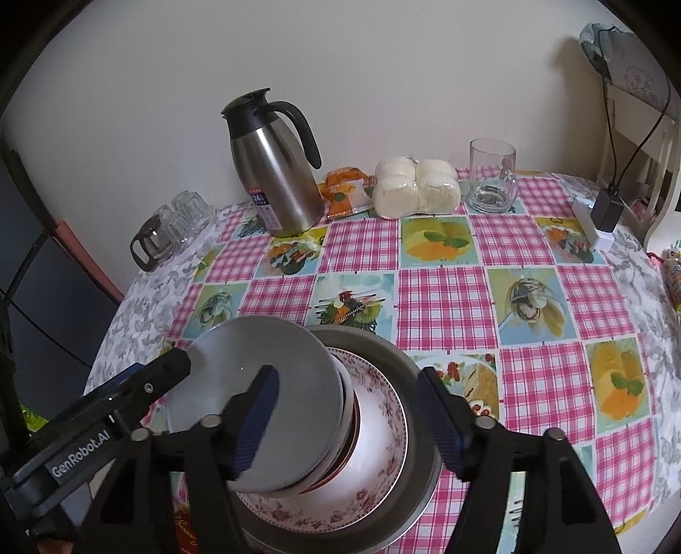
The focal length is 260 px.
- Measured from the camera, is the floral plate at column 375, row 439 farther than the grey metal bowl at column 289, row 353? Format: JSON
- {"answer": true}
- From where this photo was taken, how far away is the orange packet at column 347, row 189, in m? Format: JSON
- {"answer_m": 0.449}
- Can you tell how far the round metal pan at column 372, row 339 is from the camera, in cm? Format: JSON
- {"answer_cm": 24.4}
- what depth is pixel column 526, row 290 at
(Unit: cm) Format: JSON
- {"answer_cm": 28.7}
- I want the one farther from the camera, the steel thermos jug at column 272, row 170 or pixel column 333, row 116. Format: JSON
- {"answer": "pixel column 333, row 116"}
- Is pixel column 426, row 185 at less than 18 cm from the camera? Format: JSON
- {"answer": false}
